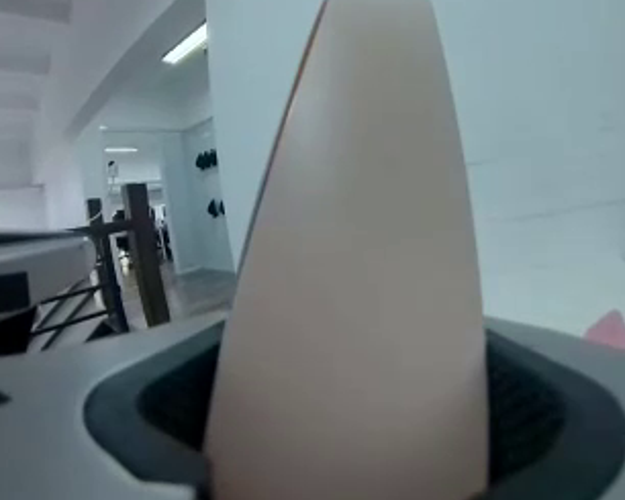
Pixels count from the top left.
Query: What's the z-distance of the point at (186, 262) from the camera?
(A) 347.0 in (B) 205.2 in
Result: B
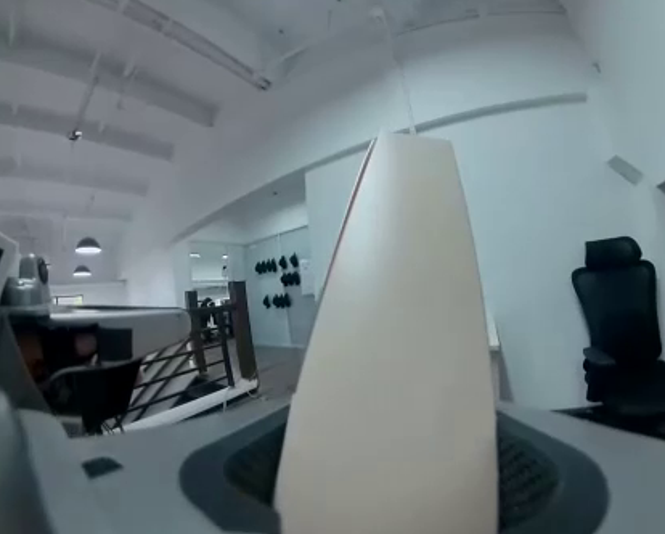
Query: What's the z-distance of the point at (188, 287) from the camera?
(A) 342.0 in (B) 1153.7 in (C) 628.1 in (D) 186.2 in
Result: D
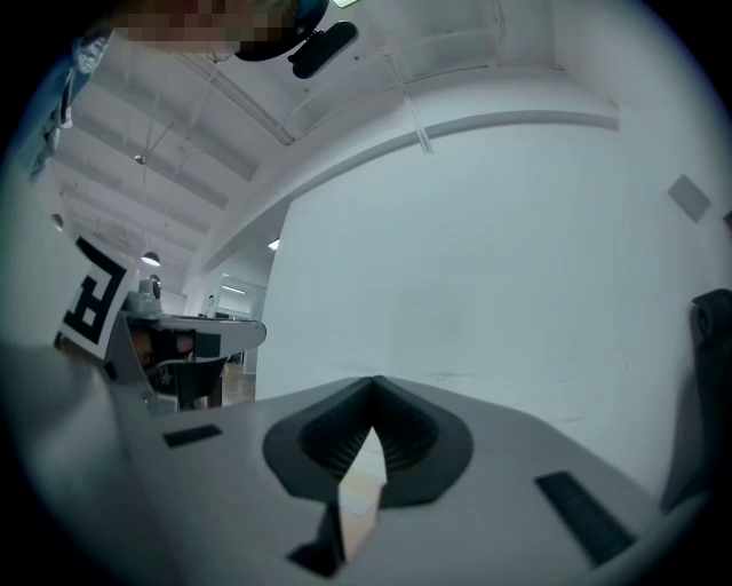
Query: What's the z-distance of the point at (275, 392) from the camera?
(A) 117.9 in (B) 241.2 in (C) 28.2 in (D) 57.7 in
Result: C
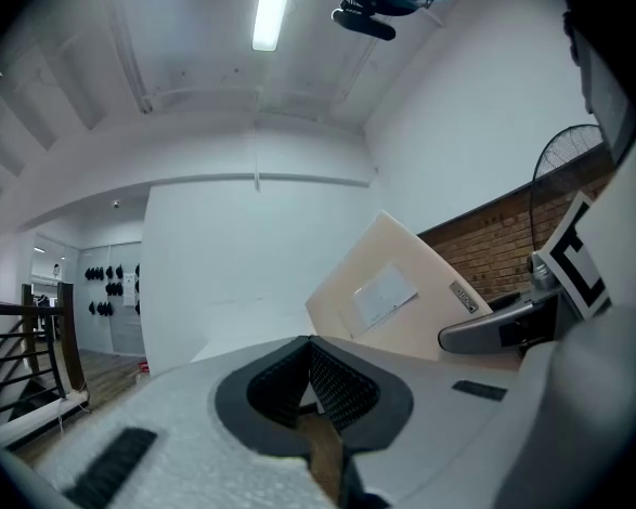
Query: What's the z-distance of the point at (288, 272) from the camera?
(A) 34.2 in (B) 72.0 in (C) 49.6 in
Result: C
